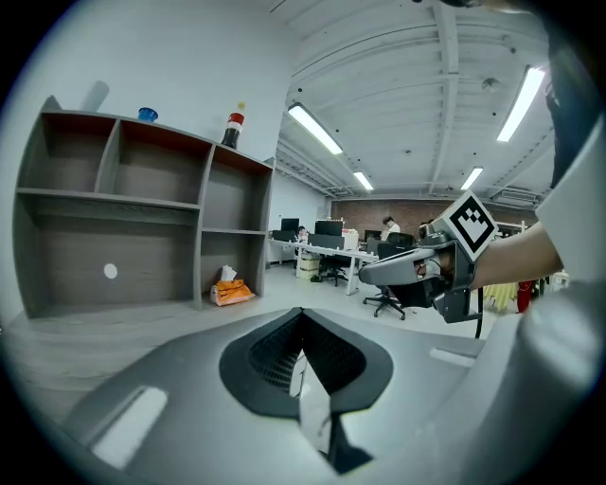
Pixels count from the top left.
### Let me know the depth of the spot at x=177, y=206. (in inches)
The spot at x=177, y=206 sits about 13.1 inches away.

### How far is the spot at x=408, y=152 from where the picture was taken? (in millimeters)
Somewhere near 2216 millimeters.

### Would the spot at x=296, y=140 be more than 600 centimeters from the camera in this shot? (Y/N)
N.

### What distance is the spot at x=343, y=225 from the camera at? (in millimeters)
About 2527 millimeters.

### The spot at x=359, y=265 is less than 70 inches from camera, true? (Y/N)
N.

